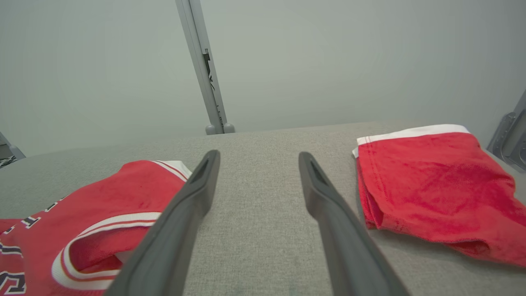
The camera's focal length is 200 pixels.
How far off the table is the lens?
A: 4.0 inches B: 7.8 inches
B: 7.8 inches
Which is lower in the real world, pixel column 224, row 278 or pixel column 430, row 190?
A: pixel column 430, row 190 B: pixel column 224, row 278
B: pixel column 224, row 278
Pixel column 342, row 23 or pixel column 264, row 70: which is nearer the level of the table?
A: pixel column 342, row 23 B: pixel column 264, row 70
B: pixel column 264, row 70
